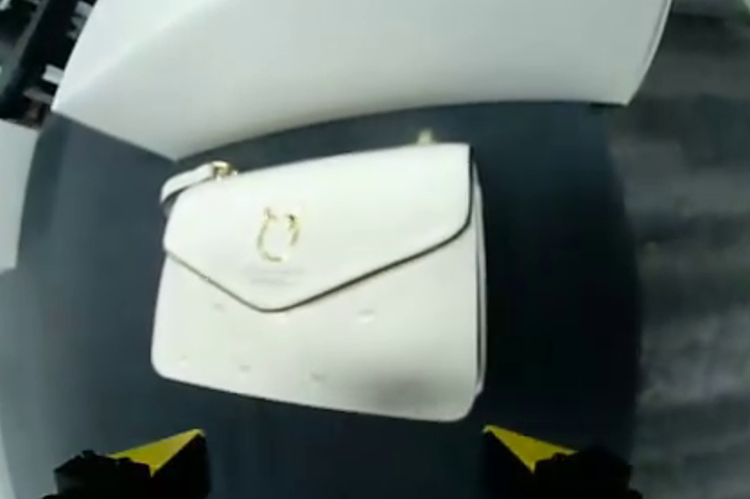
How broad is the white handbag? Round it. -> About 13 centimetres
